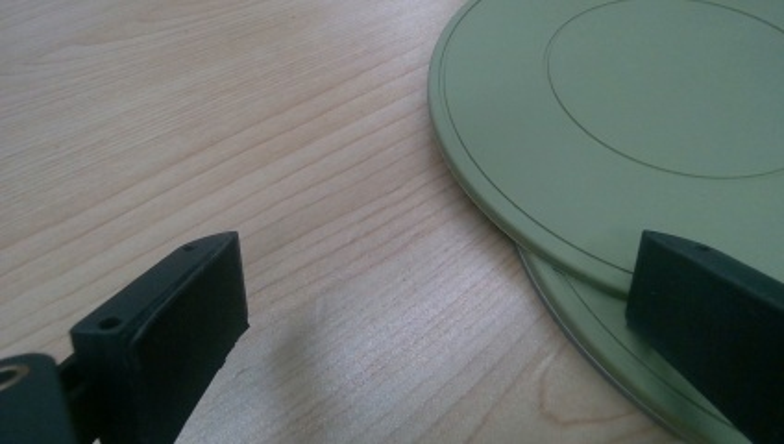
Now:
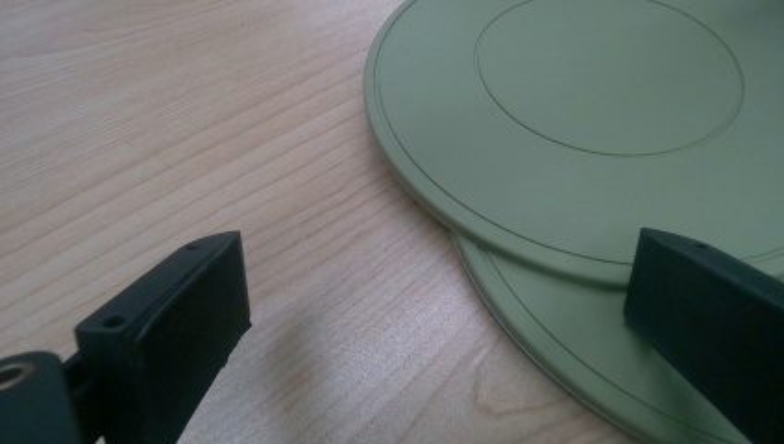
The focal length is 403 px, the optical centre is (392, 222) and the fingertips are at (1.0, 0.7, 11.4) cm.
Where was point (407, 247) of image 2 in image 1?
[468, 248]
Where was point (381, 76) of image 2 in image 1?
[447, 69]
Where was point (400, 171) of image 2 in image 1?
[456, 164]
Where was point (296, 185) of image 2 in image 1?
[353, 182]
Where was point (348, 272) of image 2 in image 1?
[408, 272]
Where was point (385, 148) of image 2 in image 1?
[444, 142]
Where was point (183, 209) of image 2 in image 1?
[240, 202]
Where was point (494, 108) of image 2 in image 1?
[561, 110]
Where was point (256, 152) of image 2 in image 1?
[311, 147]
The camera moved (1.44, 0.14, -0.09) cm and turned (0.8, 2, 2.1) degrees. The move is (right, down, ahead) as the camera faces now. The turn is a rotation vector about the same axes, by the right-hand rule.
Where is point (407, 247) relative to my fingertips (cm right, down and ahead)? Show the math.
In image 1: (468, 248)
Lens distortion: small
Corrected for the turn = (468, 248) rotated by (-0.8, -2, -2.1) degrees = (455, 251)
Parallax in x = 455 − 407 = 48 px
Pixels from centre = 455 − 392 = 63 px
Depth = (focal length × move right − pixels from centre × move ahead) ÷ parallax = (403 × 1.44 − 63 × (-0.09)) ÷ 48 = (580.32 − (-5.67)) ÷ 48 = 585.99 ÷ 48 = 12.2 cm
Right of the camera = (x − centre x) × depth ÷ focal length = (407 − 392) × 12.2 ÷ 403 = 0.5 cm
Down from the camera = (y − centre y) × depth ÷ focal length = (247 − 222) × 12.2 ÷ 403 = 0.8 cm
Offset = (right, down, depth) − fingertips = (0.5, 0.8, 12.2) − (1.0, 0.7, 11.4) = (-0.5, 0.1, 0.8) cm
Between the fingers? maybe
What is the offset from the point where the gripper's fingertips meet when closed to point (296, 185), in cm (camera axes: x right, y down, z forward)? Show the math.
In image 1: (353, 182)
Lens distortion: small
Corrected for the turn = (353, 182) rotated by (-0.8, -2, -2.1) degrees = (337, 189)
Parallax in x = 337 − 296 = 41 px
Pixels from centre = 337 − 392 = -55 px
Depth = (focal length × move right − pixels from centre × move ahead) ÷ parallax = (403 × 1.44 − (-55) × (-0.09)) ÷ 41 = (580.32 − 4.95) ÷ 41 = 575.37 ÷ 41 = 14.0 cm
Right of the camera = (x − centre x) × depth ÷ focal length = (296 − 392) × 14.0 ÷ 403 = -3.3 cm
Down from the camera = (y − centre y) × depth ÷ focal length = (185 − 222) × 14.0 ÷ 403 = -1.3 cm
Offset = (right, down, depth) − fingertips = (-3.3, -1.3, 14.0) − (1.0, 0.7, 11.4) = (-4.3, -2.0, 2.6) cm
Between the fingers? no
